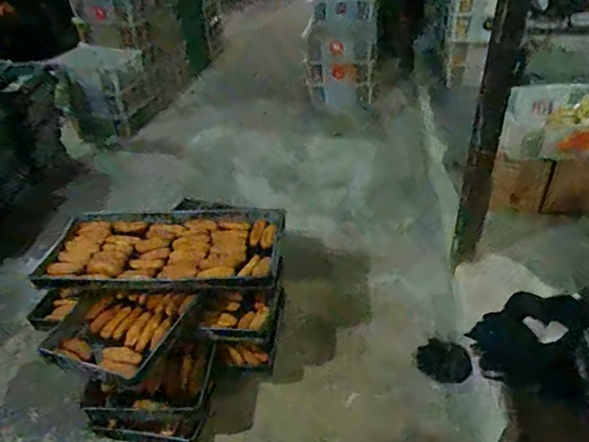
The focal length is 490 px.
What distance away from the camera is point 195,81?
2.657 m

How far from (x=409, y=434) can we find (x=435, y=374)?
0.752 ft

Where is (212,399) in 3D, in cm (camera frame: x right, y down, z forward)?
(-25.6, 55.4, 150.6)

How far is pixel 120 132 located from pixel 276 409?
5.620 feet

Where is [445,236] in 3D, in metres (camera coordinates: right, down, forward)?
(0.639, 0.064, 2.057)

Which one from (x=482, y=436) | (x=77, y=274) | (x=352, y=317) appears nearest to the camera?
(x=482, y=436)

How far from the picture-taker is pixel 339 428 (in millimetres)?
1518

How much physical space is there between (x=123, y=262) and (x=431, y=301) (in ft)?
3.979

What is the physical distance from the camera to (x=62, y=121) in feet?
7.855

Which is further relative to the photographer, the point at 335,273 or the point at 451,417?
the point at 335,273

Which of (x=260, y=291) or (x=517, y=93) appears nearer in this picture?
(x=260, y=291)

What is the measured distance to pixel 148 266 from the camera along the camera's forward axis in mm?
1579

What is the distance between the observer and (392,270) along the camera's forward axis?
2089mm

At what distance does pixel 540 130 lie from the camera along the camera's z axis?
6.325ft

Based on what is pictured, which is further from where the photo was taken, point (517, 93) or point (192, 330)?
point (517, 93)

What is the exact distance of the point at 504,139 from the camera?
78.03 inches

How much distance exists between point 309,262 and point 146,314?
0.790 m

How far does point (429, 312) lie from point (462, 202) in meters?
0.474

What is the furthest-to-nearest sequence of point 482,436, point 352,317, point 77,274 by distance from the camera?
point 352,317
point 77,274
point 482,436

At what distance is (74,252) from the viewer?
66.02 inches

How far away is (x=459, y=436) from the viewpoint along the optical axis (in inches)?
57.44

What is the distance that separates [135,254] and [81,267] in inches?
7.80

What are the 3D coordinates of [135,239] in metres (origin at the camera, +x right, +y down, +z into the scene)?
(-0.559, 0.066, 1.707)
